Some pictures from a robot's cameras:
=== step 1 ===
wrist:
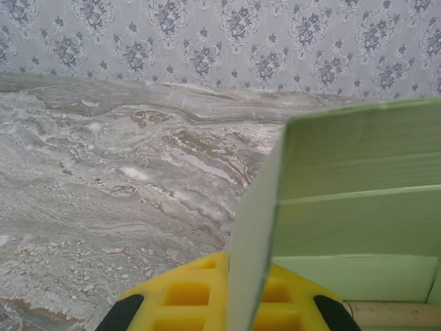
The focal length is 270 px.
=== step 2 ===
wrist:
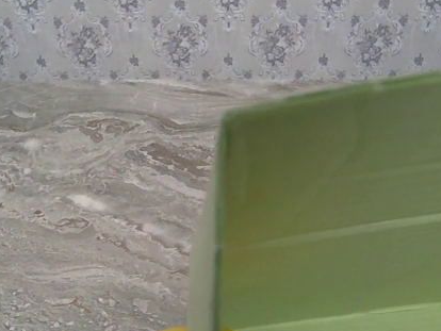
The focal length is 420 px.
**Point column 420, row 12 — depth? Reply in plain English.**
50.9 centimeters.

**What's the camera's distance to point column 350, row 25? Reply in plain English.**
51.3 centimeters, roughly.

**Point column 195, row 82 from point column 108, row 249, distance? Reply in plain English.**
The distance is about 29.3 centimeters.

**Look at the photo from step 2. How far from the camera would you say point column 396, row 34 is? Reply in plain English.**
Looks like 52.0 centimeters.

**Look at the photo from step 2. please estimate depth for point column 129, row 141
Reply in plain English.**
36.7 centimeters or so.

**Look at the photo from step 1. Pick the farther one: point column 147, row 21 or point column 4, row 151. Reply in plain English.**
It would be point column 147, row 21.

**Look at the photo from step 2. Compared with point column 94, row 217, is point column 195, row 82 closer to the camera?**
no

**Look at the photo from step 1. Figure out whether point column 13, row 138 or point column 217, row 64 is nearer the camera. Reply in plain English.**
Point column 13, row 138 is nearer.

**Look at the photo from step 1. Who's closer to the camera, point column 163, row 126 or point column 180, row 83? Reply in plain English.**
Point column 163, row 126 is nearer.

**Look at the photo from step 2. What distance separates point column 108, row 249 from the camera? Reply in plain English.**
I'd say 24.7 centimeters.

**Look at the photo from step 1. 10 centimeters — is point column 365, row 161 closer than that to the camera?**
yes

